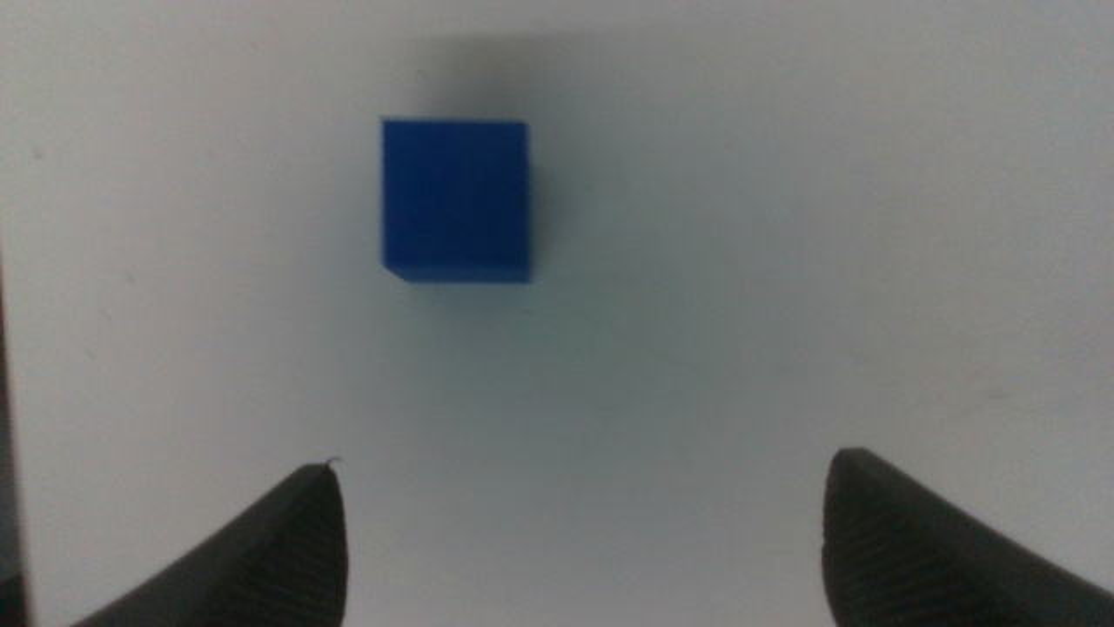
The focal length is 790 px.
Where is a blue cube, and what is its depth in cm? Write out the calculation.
Pixel: (456, 199)
Edges: (382, 201), (530, 201)
Apparent span = 530 − 382 = 148 px
Physical span ≈ 4.9 cm
Depth = focal length × physical span / apparent span = 790 × 4.9 / 148 = 26.2 cm
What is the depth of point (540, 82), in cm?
31.6
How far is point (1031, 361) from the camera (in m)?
0.313
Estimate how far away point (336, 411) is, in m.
0.308
